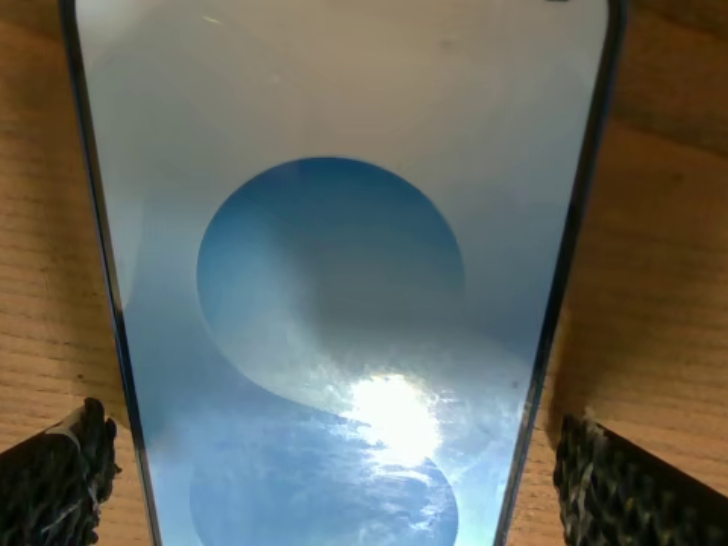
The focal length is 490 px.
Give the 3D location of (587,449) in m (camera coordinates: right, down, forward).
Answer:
(0.041, 0.033, 0.093)

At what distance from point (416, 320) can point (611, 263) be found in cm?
3.7

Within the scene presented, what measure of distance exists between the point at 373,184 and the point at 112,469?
0.083 m

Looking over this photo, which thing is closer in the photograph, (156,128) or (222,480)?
(156,128)

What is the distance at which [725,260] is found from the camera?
0.292ft

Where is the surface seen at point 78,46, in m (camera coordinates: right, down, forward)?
(-0.040, -0.032, 0.067)

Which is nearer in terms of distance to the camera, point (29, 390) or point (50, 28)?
point (50, 28)

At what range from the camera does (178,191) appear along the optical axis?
7.5cm

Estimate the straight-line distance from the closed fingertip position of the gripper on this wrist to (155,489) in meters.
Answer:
0.041

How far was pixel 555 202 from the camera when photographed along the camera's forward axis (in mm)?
77

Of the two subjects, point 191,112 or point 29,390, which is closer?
point 191,112

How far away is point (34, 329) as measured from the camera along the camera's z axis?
0.304ft

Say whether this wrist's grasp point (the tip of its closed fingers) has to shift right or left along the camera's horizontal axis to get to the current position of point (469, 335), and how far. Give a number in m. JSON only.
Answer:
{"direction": "right", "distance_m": 0.024}

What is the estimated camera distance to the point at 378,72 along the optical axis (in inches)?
2.70

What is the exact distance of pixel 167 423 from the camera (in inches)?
3.69

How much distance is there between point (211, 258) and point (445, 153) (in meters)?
0.040

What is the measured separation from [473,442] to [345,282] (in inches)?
1.63

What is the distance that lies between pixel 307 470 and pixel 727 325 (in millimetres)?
84

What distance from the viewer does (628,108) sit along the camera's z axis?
0.079m

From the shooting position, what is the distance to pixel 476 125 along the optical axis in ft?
0.235

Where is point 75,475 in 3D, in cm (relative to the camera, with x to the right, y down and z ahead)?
(-5.3, 3.7, 8.7)

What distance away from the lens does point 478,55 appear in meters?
0.068

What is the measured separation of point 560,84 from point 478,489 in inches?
3.01

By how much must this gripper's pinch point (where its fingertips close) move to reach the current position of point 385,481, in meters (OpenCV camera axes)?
(0.010, 0.008, 0.004)
